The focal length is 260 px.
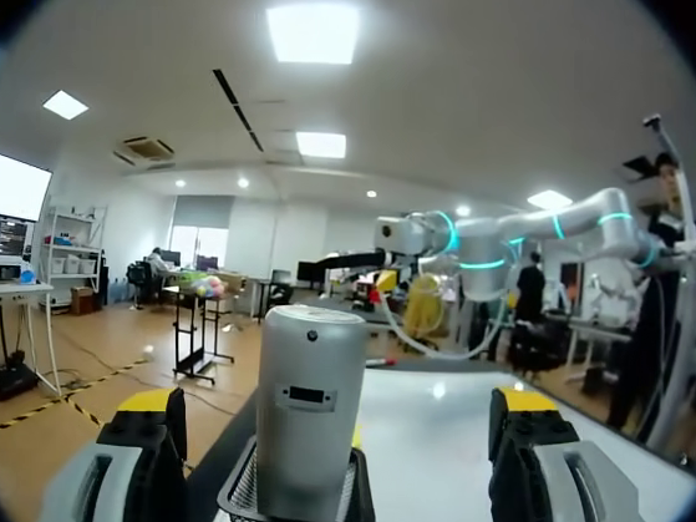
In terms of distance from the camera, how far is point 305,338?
0.094m

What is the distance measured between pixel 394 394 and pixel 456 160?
3312 mm

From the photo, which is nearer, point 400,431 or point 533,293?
point 400,431

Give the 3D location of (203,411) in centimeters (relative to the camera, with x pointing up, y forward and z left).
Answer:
(-98.1, 133.9, 95.4)

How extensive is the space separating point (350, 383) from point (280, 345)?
3.2 cm

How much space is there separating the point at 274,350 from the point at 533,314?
3749 millimetres

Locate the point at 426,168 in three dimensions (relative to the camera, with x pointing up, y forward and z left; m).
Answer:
(1.320, 3.483, -1.114)

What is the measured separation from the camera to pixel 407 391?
478 millimetres

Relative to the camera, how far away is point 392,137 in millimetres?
2828

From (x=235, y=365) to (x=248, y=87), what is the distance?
8.806 ft

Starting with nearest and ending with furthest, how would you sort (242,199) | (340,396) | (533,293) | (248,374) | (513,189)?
(340,396)
(248,374)
(533,293)
(513,189)
(242,199)

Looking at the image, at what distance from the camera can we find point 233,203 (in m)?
4.834

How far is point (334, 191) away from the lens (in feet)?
15.299

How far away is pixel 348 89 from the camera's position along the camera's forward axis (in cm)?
201.7

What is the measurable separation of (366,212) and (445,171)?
6.397 feet

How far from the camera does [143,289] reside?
12.179 ft

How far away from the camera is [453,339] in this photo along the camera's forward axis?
224.1cm

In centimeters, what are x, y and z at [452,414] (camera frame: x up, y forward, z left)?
(-26.5, 37.9, -18.6)

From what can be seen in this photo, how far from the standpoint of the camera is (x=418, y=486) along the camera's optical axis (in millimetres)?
197

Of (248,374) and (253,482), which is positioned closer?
(253,482)

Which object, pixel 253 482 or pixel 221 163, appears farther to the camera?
pixel 221 163

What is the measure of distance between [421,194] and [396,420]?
14.554ft

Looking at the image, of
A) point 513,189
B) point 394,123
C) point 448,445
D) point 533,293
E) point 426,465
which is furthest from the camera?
point 513,189
